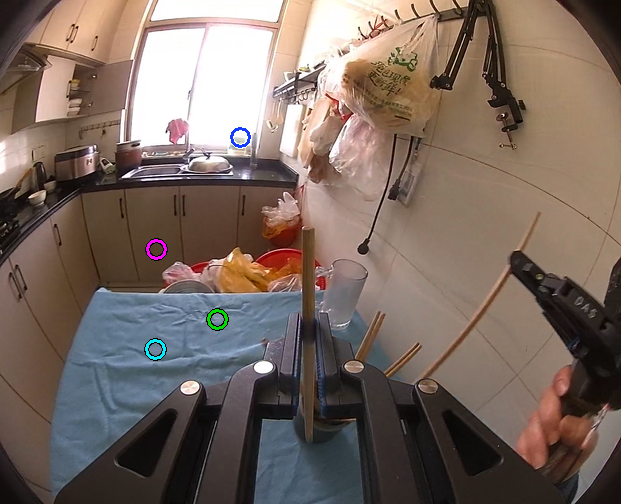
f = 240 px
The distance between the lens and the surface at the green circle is 0.497 m.
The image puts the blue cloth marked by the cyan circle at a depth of 0.381 m.
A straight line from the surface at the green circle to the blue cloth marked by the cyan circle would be 0.162 m long.
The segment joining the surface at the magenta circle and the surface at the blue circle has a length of 1.046 m.
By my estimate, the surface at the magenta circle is 1.322 m from the camera.
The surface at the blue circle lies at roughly 1.645 m from the camera.
